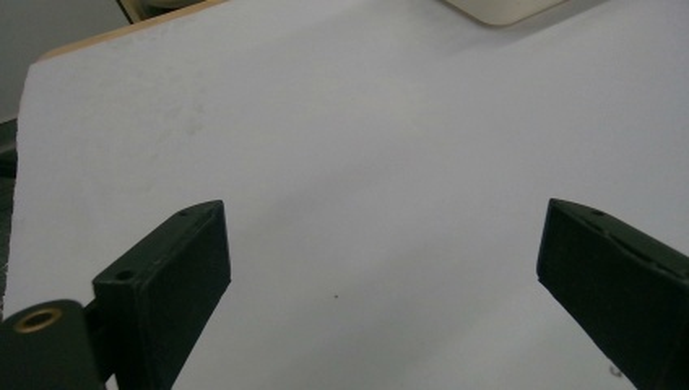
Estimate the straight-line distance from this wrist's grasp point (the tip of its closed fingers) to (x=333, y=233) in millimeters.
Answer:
81

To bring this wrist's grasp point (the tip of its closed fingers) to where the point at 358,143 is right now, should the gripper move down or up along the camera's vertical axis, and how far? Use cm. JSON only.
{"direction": "up", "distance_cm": 4.1}

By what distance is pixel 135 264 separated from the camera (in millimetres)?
67

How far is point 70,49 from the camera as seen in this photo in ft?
1.20

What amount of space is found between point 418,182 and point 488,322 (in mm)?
84

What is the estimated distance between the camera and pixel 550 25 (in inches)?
11.44

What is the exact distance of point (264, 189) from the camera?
215 millimetres

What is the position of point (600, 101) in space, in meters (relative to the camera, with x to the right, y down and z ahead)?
(0.170, -0.062, 0.233)

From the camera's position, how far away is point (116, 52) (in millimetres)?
329

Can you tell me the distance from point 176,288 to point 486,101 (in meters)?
0.23

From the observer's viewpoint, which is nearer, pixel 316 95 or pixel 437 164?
pixel 437 164

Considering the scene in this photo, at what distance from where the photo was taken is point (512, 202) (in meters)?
0.19

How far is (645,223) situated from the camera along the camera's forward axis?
178 millimetres

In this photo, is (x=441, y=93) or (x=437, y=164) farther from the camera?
(x=441, y=93)

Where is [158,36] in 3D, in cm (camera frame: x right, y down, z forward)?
(-18.1, -15.4, 34.0)

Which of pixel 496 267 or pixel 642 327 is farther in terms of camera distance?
pixel 496 267

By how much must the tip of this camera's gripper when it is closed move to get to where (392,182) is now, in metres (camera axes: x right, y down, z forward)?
(0.019, -0.015, 0.096)

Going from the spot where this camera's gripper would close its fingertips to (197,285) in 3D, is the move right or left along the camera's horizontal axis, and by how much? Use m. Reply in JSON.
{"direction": "left", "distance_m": 0.043}

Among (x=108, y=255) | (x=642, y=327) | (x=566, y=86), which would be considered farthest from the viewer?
(x=566, y=86)

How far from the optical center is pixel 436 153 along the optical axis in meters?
0.22

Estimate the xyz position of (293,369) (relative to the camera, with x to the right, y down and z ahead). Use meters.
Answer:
(-0.022, 0.076, 0.153)

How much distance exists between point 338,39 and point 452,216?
0.20 m

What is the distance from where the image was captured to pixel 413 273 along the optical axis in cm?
17.4

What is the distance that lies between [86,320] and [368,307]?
4.84 inches

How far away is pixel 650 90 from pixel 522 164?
116 mm

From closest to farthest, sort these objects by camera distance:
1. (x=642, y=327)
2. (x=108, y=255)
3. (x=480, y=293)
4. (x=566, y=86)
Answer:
(x=642, y=327), (x=480, y=293), (x=108, y=255), (x=566, y=86)

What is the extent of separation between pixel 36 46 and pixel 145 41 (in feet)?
3.68
